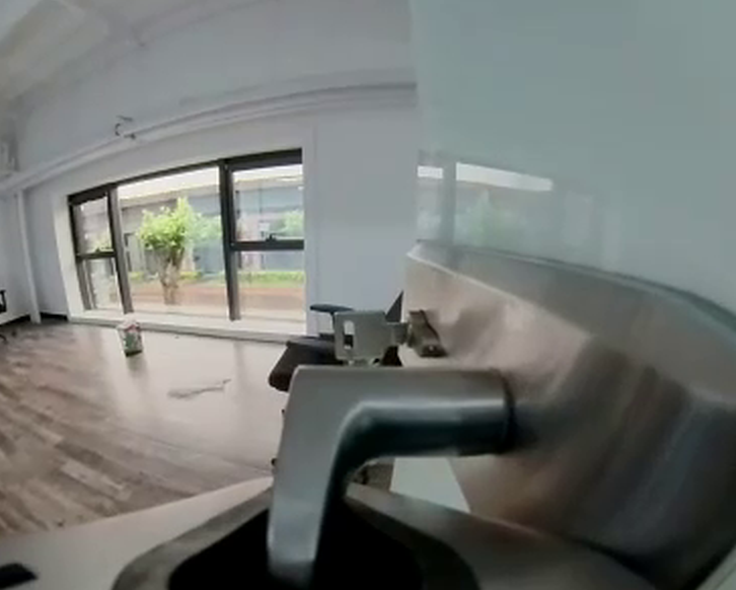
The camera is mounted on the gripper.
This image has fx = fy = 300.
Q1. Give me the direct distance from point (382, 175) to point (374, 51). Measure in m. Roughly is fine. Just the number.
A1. 0.96

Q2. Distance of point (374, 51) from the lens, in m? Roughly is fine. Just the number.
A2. 2.05

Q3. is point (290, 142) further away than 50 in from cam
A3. yes

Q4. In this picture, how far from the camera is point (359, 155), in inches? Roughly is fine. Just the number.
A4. 94

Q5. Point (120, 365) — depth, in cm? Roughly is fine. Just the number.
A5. 204

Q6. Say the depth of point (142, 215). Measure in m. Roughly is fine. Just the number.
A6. 3.00

